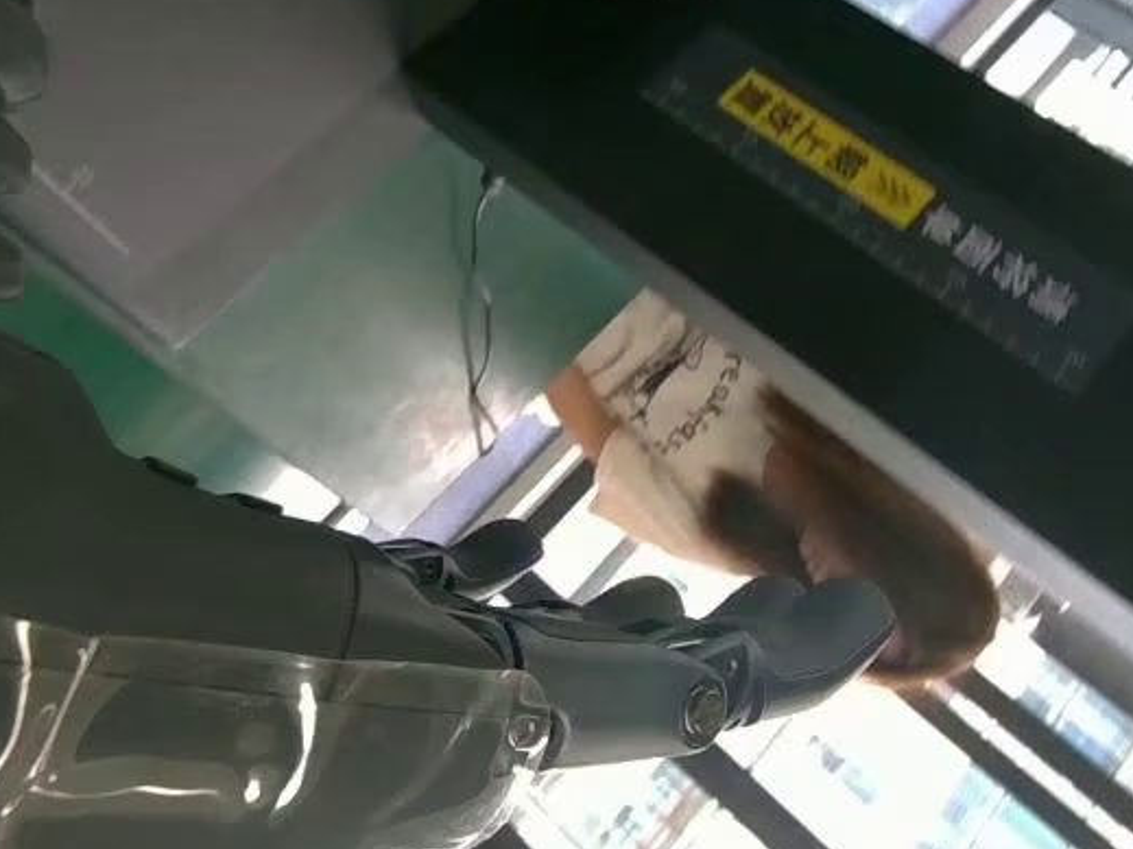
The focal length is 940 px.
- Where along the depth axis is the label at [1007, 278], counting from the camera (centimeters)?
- 30.3 cm
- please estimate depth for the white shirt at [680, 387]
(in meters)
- 1.157 m
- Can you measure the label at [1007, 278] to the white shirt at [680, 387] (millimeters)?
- 862 mm
